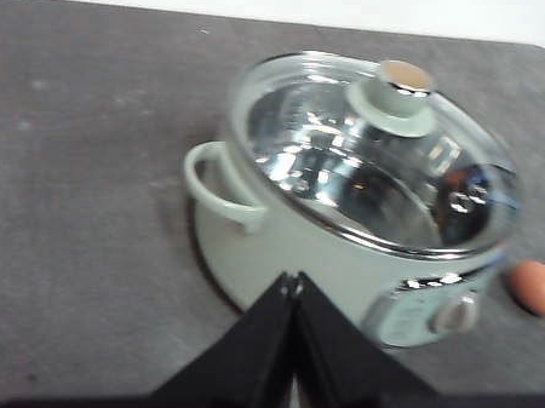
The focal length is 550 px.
[request] How far forward is the pot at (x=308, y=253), measured from the fingertips along where the gripper points in inches? A rough figure will do. Number only.
[reply] 8
[request] In this wrist-cam shot, is the pot right of the fingers? Write 1 for yes and 0 for no.
[reply] 1
